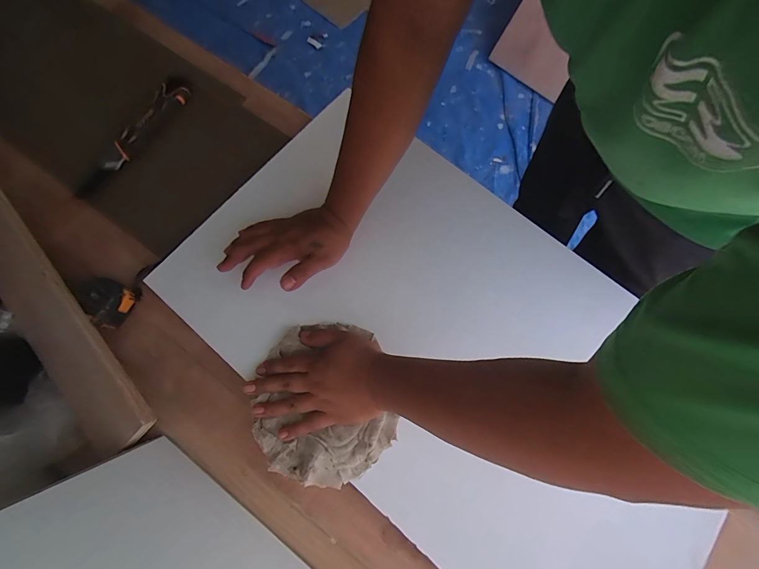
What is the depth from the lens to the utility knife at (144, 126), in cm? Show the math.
Opposite edges: (187, 80), (99, 169)
Real size parallel to the image plane ~ 19.3 cm
Size in pixels = sqrt((187 - 99)**2 + (169 - 80)**2) = 125 px
Focal length ~ 350 px
Distance = focal length * real size / size in pixels = 350 * 19.3 / 125 = 54.0 cm
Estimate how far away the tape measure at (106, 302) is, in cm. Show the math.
Opposite edges: (77, 285), (129, 315)
Real size parallel to the image plane ~ 8.0 cm
Size in pixels = sqrt((129 - 77)**2 + (315 - 285)**2) = 60 px
Distance = focal length * real size / size in pixels = 350 * 8.0 / 60 = 46.7 cm
